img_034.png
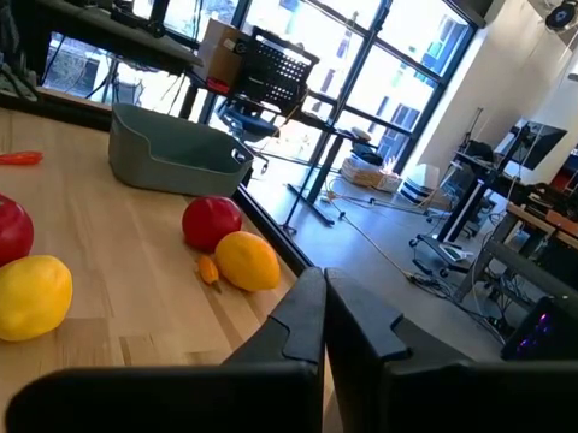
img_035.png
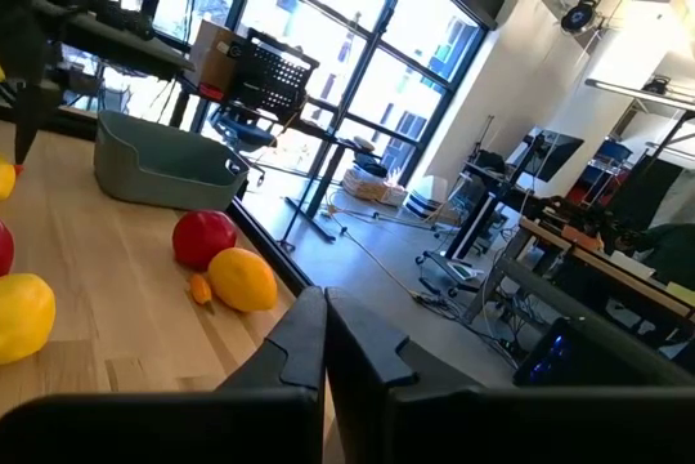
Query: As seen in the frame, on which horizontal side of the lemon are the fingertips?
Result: Right
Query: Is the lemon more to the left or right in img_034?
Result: Left
